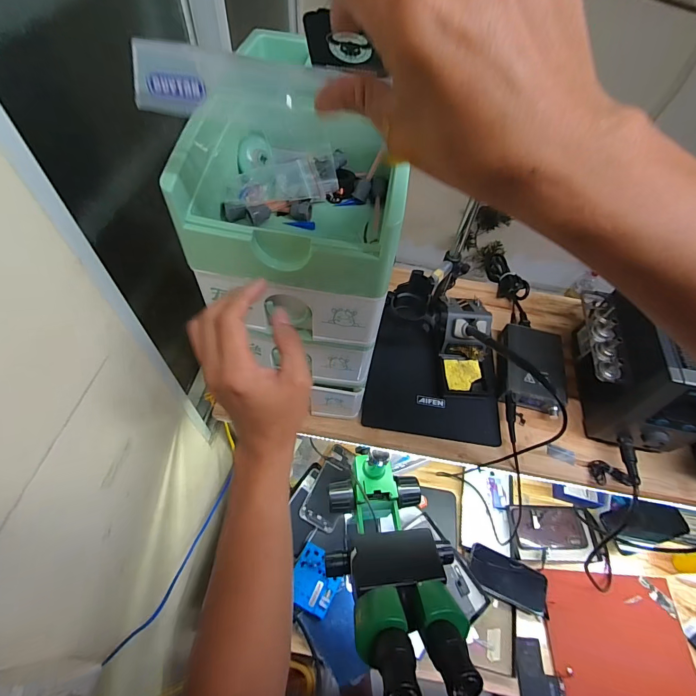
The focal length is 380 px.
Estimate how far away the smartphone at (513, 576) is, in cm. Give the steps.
Opposite edges: (469, 560), (546, 599)
True size across the view: about 15.8 cm
Size in the image = sqrt((546 - 469)^2 + (599 - 560)^2) = 86 px
Depth = focal length * true size / size in the image = 380 * 15.8 / 86 = 69.8 cm
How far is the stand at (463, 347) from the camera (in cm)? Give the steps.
Opposite edges: (466, 298), (466, 392)
True size across the view: about 14.5 cm
Size in the image = 392 - 298 = 94 px
Depth = focal length * true size / size in the image = 380 * 14.5 / 94 = 58.6 cm
